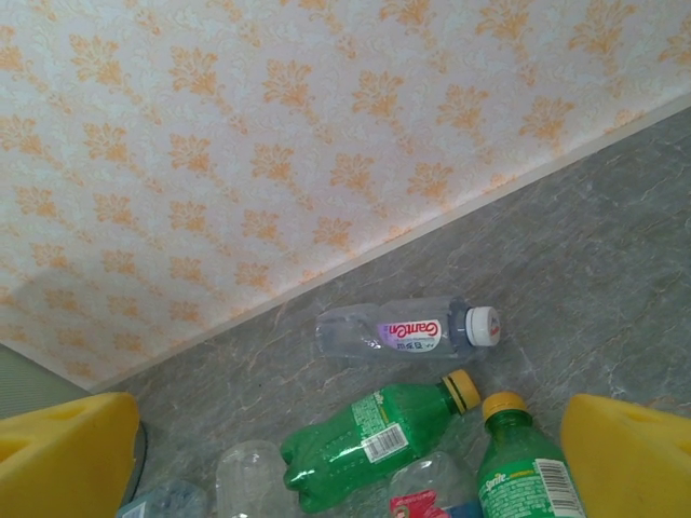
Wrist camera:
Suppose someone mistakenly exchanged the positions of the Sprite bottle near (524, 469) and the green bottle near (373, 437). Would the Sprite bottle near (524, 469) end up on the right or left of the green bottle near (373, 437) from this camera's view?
left

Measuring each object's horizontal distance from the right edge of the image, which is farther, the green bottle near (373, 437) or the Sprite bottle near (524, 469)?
the green bottle

